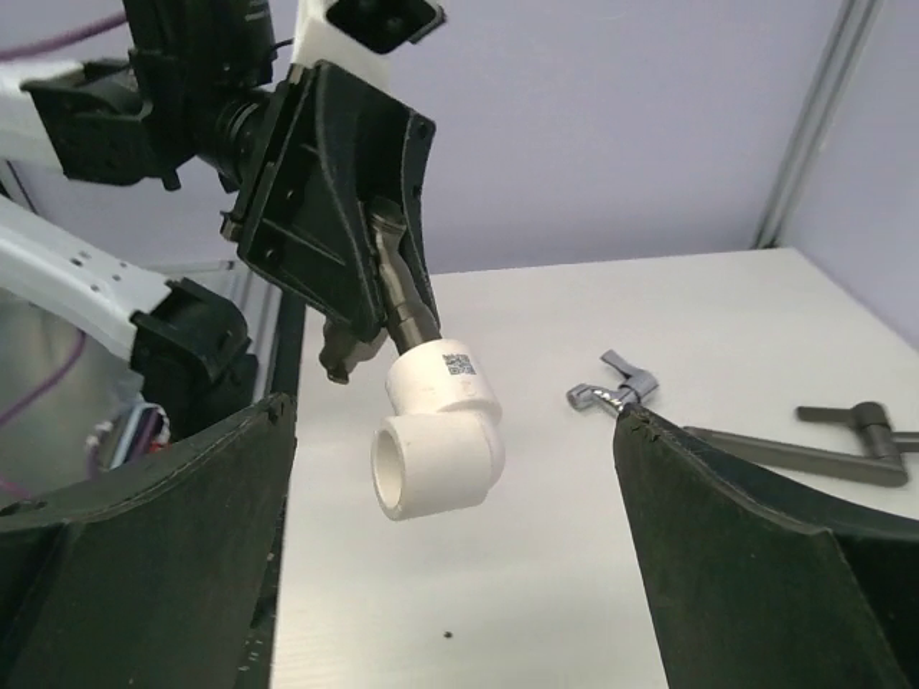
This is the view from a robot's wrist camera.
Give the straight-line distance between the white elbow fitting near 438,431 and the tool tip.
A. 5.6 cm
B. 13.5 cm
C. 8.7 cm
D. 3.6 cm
D
